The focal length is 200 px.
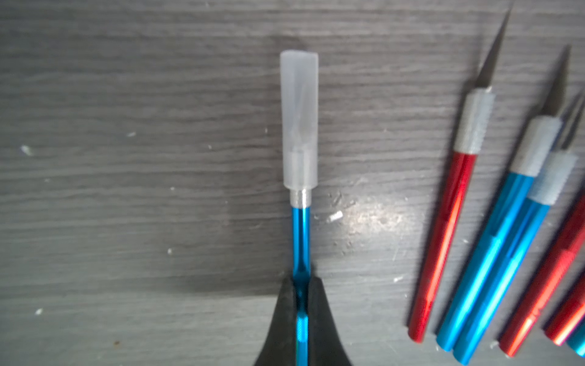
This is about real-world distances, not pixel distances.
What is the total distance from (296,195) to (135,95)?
6.2cm

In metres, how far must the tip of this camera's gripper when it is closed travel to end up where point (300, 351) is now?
0.03

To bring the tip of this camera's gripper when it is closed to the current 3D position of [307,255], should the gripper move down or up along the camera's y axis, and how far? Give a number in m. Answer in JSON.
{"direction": "up", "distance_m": 0.019}

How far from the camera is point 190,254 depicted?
0.284 ft

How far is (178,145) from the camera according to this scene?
73mm

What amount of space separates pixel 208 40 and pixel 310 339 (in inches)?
3.68

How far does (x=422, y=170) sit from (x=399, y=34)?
0.05m

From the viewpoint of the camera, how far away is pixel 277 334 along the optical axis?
6.4 cm

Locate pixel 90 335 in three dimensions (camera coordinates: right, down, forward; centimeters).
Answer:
(-9.7, 6.9, 9.5)

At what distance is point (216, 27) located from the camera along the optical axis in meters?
0.06

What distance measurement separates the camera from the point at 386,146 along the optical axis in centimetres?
7.8

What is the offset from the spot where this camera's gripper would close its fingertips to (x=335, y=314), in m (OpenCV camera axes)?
(0.019, 0.015, 0.008)

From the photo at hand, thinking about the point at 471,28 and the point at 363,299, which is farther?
the point at 363,299

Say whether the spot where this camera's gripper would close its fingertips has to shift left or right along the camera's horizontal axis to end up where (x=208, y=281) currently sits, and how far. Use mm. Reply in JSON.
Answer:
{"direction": "left", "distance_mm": 40}

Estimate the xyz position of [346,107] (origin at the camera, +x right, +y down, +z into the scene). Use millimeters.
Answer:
(17, -23, 73)

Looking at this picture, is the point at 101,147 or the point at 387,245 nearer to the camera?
the point at 101,147

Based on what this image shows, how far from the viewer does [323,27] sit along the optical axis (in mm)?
65

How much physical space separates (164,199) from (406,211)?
98 millimetres

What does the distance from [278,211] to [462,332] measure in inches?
4.76

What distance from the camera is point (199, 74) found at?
66mm

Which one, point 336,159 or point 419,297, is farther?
point 419,297

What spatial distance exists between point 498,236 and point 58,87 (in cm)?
17.2

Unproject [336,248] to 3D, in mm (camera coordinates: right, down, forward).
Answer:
(17, 30, 91)

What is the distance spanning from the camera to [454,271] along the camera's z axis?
0.10 m

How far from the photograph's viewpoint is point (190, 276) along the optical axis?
9.0cm
